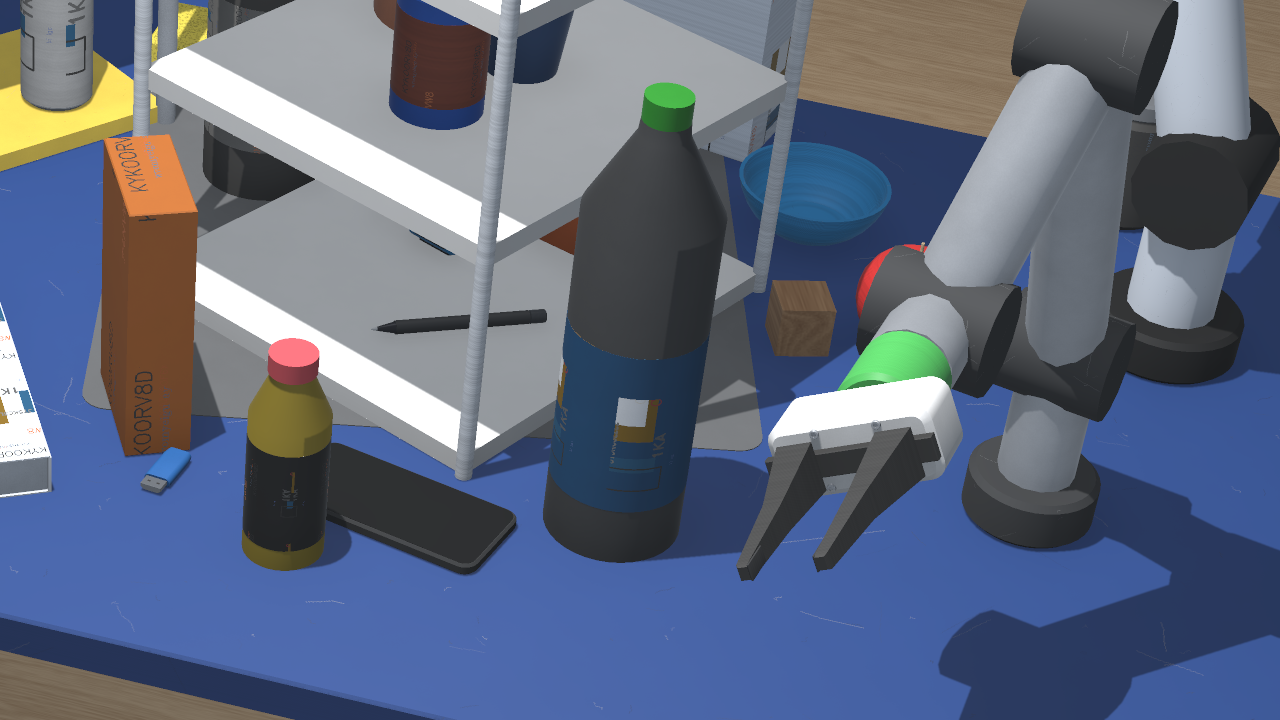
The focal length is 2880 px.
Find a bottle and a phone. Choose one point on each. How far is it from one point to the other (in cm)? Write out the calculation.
Bottle: pixel (287, 461), depth ≈ 171.2 cm
Phone: pixel (413, 511), depth ≈ 181.0 cm
Gap across the image ≈ 7.6 cm
Depth gap = 181.0 − 171.2 = 9.8 cm
Straight-line distance = √(gap across the image² + depth gap²) = √(7.6² + 9.8²) = 12.4 cm
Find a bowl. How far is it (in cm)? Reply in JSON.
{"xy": [818, 192], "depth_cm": 219.0}
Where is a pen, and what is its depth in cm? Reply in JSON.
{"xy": [462, 322], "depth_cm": 196.4}
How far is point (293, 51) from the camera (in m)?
1.938
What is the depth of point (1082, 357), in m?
1.791
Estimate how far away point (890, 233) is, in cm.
217.2
